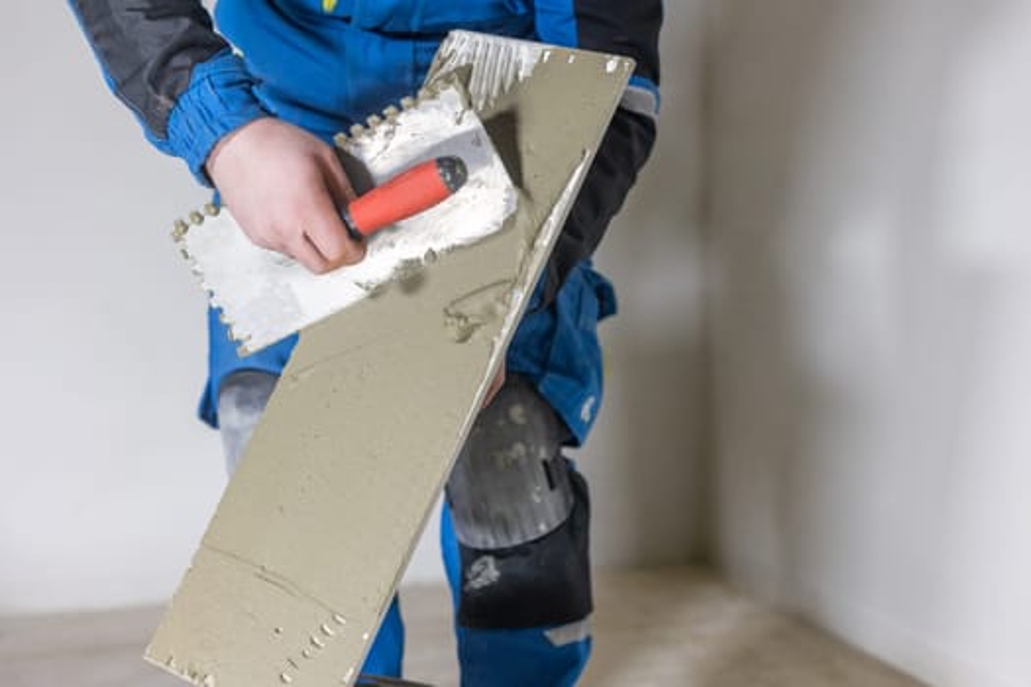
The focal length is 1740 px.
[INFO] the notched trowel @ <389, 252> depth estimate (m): 1.4
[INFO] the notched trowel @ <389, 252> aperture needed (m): 0.1
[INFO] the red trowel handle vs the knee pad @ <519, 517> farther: knee pad
